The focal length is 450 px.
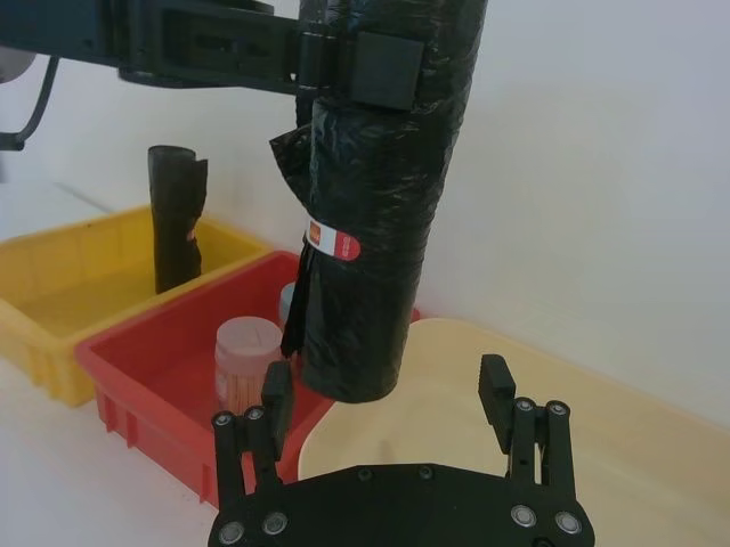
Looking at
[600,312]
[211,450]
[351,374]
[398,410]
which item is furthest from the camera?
[398,410]

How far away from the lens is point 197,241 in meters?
0.541

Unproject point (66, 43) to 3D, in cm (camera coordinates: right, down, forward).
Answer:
(-8.9, -6.8, 13.3)

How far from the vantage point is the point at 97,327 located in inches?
13.31

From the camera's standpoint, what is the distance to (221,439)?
13.9 cm

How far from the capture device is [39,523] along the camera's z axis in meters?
0.280

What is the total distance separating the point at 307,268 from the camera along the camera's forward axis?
6.63 inches

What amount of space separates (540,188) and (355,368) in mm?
270

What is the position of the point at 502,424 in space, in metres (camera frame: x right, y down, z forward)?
(0.045, 0.050, 0.147)

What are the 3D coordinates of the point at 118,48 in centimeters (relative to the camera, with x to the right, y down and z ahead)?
(-7.3, -6.6, 13.2)

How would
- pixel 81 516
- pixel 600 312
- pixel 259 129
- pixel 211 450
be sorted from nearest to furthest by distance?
pixel 211 450 < pixel 81 516 < pixel 600 312 < pixel 259 129

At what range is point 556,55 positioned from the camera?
33.5cm

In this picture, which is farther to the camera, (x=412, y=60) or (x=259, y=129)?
(x=259, y=129)

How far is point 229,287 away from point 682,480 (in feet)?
1.432

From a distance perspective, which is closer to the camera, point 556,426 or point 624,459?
point 556,426

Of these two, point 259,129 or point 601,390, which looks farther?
point 259,129

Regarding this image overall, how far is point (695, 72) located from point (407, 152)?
283 millimetres

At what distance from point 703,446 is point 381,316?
0.357 meters

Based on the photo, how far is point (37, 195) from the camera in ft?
2.174

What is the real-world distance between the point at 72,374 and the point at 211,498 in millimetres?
142

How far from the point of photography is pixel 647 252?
1.145 ft

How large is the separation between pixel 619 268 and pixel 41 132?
0.809 meters

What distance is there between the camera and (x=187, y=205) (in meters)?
0.449
